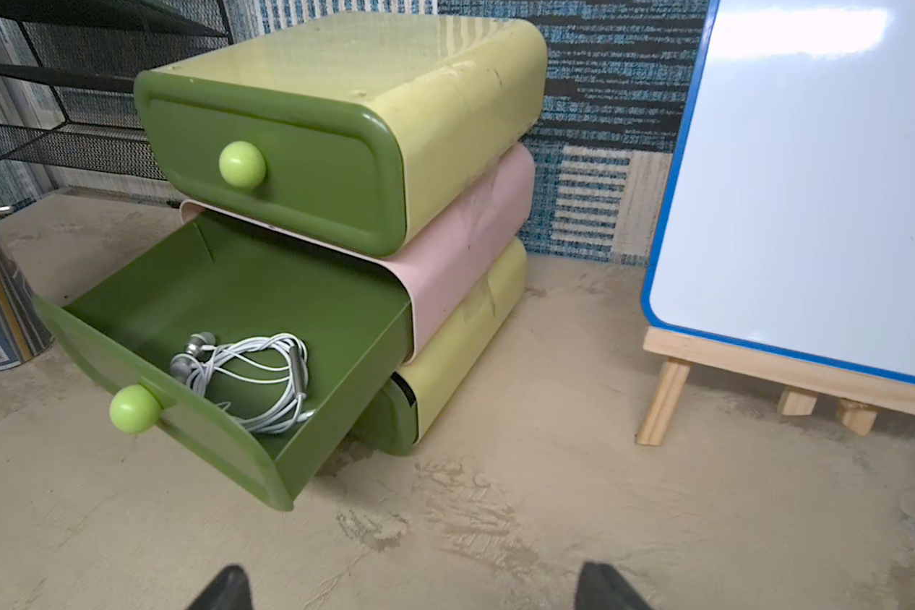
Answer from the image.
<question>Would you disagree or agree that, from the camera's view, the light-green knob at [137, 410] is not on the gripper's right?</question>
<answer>agree</answer>
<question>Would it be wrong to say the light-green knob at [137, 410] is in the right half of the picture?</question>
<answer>yes</answer>
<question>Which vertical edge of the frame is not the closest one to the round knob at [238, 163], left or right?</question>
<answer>right</answer>
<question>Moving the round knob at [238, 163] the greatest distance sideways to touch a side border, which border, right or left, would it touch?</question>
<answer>right</answer>
